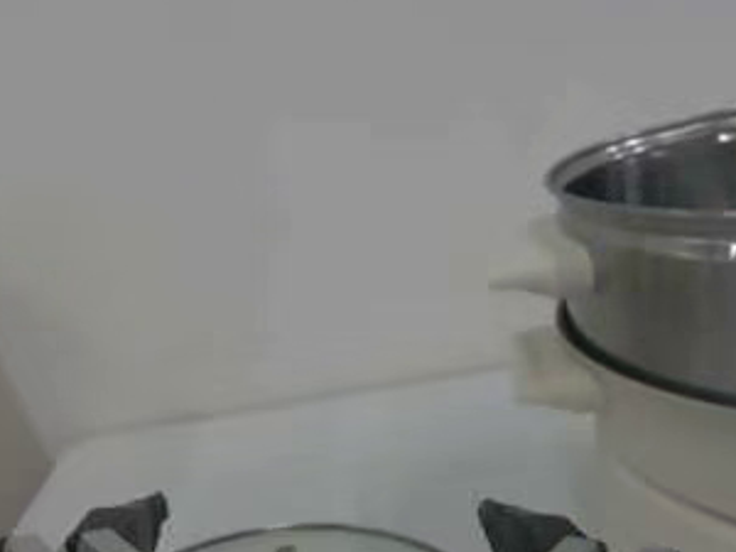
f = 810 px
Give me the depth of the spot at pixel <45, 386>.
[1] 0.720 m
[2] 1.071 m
[1] 0.720 m
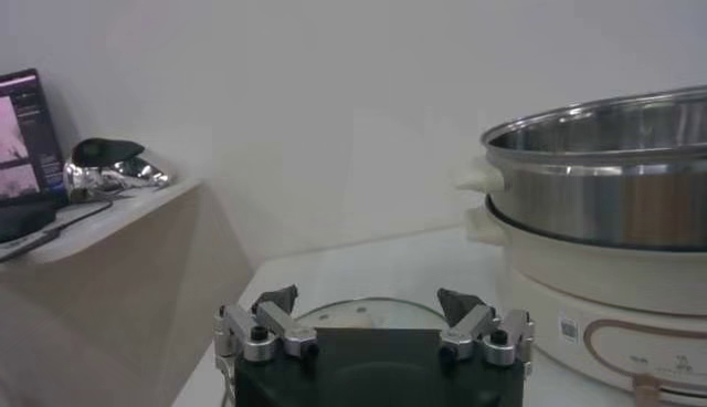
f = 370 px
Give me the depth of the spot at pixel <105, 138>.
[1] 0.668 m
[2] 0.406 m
[1] 0.668 m
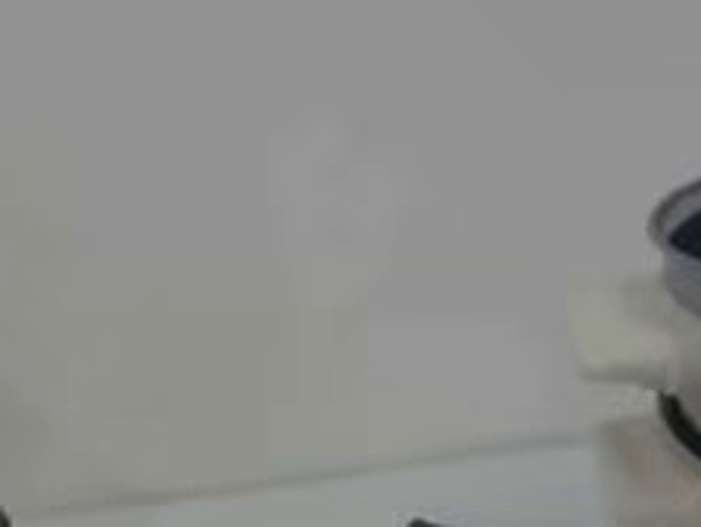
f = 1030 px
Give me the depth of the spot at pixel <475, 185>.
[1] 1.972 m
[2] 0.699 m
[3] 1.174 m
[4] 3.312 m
[2] 0.699 m
